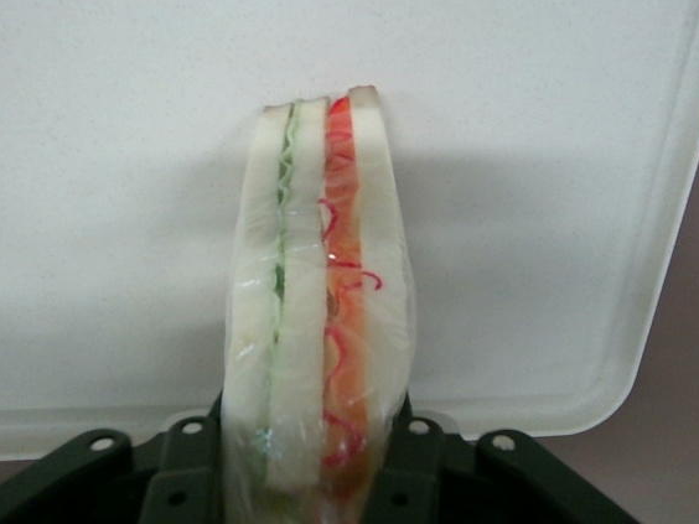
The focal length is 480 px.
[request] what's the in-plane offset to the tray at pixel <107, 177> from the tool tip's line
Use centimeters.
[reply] left 8.8 centimetres, up 6.9 centimetres
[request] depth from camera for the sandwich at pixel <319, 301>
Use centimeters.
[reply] about 11.9 centimetres
